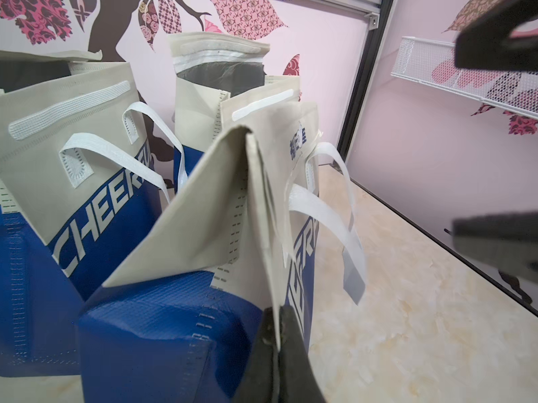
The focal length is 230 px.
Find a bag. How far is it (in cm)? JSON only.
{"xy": [76, 210], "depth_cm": 17.6}
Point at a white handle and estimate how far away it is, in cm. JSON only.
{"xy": [89, 141], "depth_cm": 17.7}
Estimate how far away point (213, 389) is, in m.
0.092
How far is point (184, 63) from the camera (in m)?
0.246
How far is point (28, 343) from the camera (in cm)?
18.2
